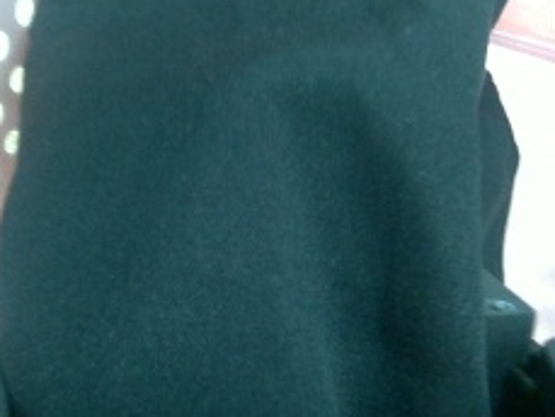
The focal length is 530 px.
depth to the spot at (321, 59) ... 8.5 cm
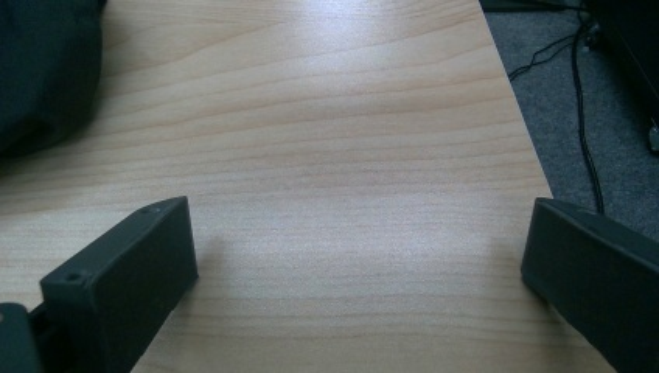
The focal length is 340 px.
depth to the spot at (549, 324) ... 9.3 cm
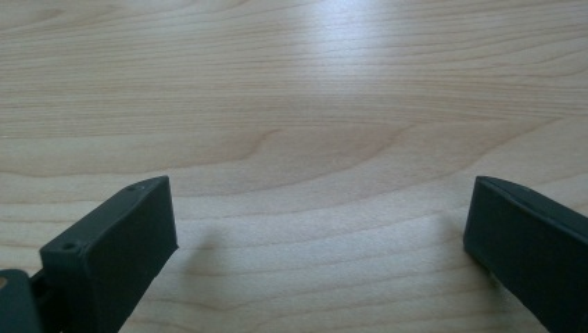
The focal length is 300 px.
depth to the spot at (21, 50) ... 16.6 cm
